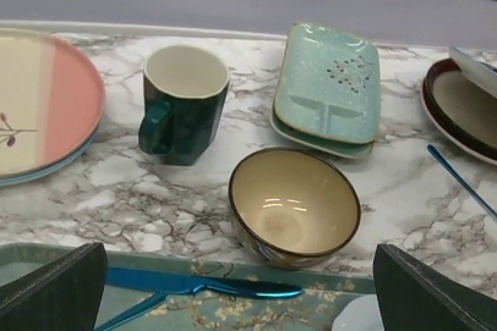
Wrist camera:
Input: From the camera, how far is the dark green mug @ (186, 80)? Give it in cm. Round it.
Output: 46
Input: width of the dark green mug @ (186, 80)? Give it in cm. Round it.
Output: 7
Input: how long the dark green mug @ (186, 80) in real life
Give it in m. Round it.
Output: 0.12
